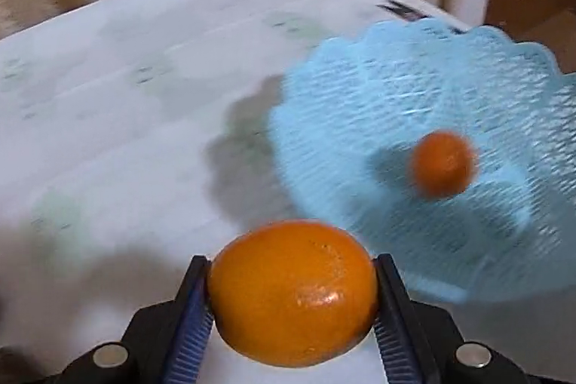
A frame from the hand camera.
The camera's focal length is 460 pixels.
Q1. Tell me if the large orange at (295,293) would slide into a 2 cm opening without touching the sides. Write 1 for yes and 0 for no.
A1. 0

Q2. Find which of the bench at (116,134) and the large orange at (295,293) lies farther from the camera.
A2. The bench.

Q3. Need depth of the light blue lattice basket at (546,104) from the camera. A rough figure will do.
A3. About 29 cm.

